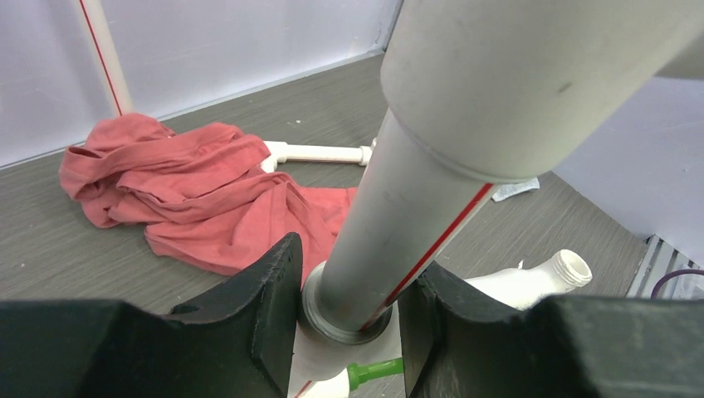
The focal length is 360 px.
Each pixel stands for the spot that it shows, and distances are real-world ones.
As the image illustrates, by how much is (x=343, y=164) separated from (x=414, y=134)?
21.86 inches

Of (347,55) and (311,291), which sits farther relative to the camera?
(347,55)

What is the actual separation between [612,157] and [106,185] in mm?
842

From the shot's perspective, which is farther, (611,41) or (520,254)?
(520,254)

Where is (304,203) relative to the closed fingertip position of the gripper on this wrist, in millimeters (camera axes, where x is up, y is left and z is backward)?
(15, 64, -352)

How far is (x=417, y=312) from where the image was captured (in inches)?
3.88

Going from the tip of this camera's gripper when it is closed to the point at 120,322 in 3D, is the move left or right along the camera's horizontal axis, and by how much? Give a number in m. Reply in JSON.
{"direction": "left", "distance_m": 0.023}

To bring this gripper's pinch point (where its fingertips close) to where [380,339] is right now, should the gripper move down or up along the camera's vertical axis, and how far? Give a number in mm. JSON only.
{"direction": "down", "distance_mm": 32}

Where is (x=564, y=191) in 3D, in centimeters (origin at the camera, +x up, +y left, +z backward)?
(1.9, -43.2, -72.2)

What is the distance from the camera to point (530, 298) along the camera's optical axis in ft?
0.58

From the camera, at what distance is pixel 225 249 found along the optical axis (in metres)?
0.42

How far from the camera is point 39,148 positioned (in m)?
0.50

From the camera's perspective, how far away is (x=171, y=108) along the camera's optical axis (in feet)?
1.97

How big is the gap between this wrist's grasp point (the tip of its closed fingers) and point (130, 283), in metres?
0.38

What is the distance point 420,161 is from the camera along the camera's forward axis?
2.55 inches

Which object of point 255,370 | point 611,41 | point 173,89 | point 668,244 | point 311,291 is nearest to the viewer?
point 611,41

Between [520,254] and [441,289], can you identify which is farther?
[520,254]

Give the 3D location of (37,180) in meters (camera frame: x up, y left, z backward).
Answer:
(0.028, 0.414, -0.467)

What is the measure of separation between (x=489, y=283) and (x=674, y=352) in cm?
15.8

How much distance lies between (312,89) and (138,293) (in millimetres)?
485

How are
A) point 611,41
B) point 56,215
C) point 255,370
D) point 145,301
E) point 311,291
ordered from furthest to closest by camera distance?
1. point 56,215
2. point 145,301
3. point 311,291
4. point 255,370
5. point 611,41

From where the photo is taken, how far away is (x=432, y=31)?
2.04 inches

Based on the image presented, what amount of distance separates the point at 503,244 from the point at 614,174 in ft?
1.00

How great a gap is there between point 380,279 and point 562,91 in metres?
0.07

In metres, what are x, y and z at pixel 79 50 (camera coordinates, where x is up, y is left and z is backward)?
(0.194, 0.351, -0.456)

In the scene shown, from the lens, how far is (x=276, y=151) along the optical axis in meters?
0.56

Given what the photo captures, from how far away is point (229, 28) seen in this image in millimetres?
577
